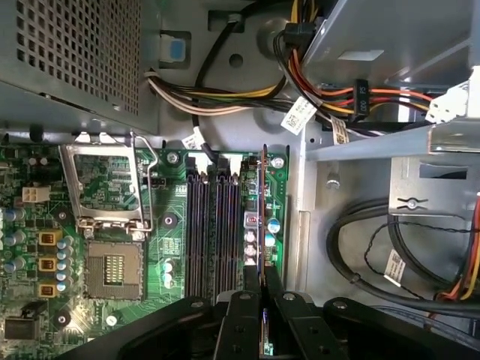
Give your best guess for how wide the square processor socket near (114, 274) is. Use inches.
1.6
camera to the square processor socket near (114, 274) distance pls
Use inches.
8.2
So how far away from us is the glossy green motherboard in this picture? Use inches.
8.0
